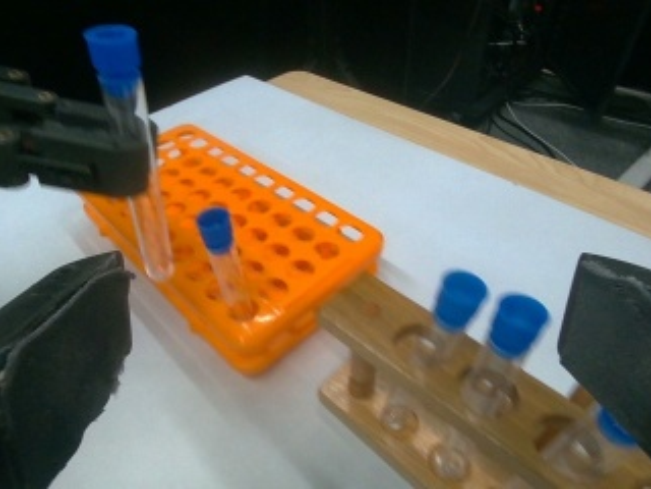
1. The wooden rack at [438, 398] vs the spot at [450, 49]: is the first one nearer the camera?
Yes.
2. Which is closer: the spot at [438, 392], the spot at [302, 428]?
spot at [438, 392]
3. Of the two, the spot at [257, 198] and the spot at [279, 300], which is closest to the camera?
spot at [279, 300]
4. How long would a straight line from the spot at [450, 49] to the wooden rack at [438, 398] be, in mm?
1503
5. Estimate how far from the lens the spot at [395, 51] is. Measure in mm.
1513
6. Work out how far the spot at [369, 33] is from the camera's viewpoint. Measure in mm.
1508
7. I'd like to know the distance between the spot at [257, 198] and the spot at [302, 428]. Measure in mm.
163
